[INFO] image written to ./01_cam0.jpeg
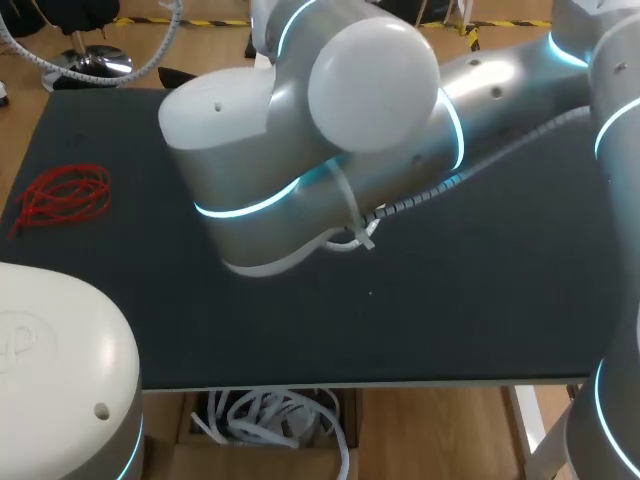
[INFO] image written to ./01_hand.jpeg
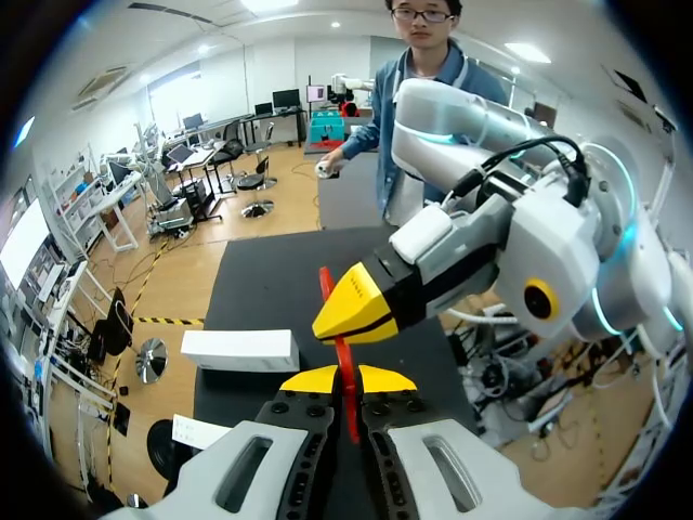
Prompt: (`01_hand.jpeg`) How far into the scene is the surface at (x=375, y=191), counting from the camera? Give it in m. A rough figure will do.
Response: ~1.8 meters

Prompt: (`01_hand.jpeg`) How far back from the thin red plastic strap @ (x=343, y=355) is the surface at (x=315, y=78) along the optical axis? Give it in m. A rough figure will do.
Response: ~3.3 meters

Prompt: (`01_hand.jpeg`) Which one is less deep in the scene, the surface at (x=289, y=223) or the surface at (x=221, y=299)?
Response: the surface at (x=221, y=299)

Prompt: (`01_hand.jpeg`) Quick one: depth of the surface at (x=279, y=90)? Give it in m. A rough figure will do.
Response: ~3.5 meters

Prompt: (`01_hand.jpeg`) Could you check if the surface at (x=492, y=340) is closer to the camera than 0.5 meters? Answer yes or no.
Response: no

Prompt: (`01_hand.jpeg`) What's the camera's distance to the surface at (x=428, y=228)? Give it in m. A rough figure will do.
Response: ~0.1 meters

